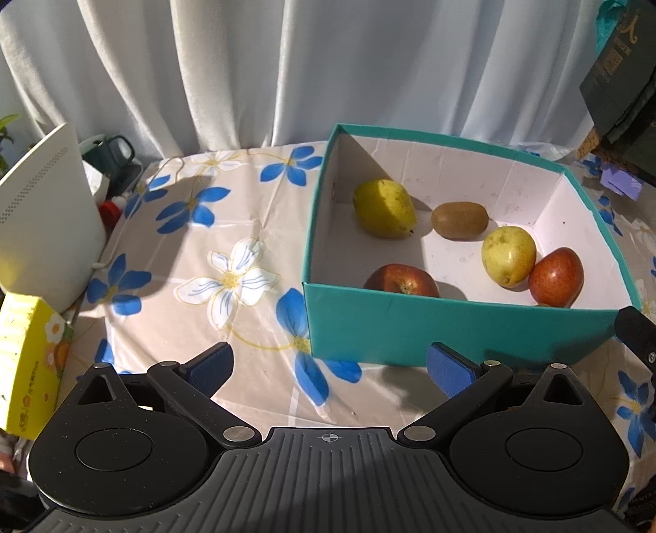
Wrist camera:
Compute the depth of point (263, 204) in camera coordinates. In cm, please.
37.6 centimeters
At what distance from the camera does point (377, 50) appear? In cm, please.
36.3 centimeters
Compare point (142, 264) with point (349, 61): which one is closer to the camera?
point (142, 264)
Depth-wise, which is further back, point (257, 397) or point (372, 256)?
point (372, 256)
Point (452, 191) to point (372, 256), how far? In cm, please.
13.2 centimeters
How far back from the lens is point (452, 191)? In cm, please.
34.1 centimeters
